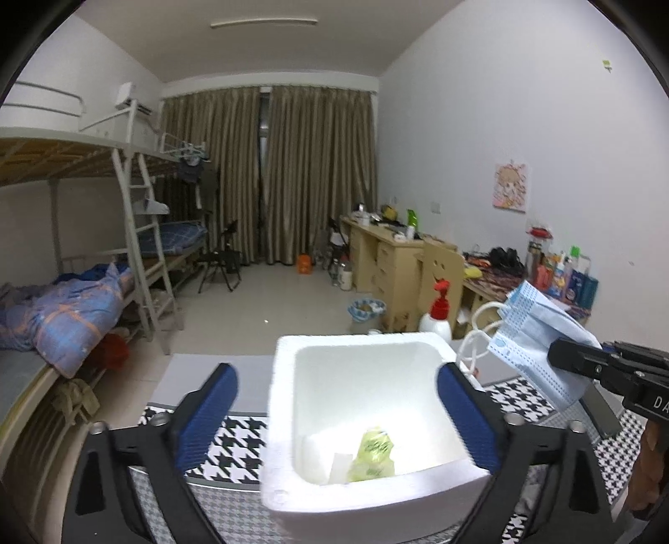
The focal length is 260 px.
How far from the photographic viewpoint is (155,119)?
244.8cm

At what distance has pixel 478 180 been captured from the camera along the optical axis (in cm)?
152.5

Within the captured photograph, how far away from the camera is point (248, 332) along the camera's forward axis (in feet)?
6.311

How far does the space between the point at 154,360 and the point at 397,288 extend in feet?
6.008

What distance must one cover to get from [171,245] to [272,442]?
3.051 m

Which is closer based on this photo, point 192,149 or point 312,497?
point 312,497

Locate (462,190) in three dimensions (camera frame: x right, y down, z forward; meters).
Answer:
(0.981, -0.795, 1.738)

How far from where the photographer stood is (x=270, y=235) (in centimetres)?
355.2

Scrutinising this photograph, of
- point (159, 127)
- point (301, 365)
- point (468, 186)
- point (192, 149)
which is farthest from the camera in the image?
point (159, 127)

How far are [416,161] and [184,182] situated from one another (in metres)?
3.092

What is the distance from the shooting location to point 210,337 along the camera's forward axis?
1.800 m

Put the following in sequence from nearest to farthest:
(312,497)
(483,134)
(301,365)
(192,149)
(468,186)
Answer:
(312,497), (301,365), (483,134), (468,186), (192,149)

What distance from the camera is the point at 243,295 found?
2585 millimetres

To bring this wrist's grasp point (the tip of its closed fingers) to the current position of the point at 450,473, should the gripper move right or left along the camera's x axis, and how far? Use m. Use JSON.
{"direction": "right", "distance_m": 0.066}

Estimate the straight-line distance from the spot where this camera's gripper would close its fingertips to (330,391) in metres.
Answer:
0.147

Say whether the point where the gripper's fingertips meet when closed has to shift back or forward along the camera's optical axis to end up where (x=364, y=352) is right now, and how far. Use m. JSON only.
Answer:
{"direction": "forward", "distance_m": 0.120}

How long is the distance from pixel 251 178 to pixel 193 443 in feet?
12.227

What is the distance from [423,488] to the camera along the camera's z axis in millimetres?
105

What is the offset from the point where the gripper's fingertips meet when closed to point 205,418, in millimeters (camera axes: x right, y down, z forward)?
(-46, 10, -56)

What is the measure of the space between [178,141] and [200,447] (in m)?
4.009

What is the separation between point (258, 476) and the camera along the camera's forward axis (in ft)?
0.784

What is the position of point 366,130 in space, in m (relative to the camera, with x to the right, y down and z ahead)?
(0.436, -2.371, 3.243)

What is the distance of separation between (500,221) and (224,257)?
9.423ft

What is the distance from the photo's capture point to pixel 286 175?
3.270 metres

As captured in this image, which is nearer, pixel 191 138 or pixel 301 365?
pixel 301 365

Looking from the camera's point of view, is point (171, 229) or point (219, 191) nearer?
point (171, 229)

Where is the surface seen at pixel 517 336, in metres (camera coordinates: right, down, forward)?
(0.113, 0.028, 0.130)
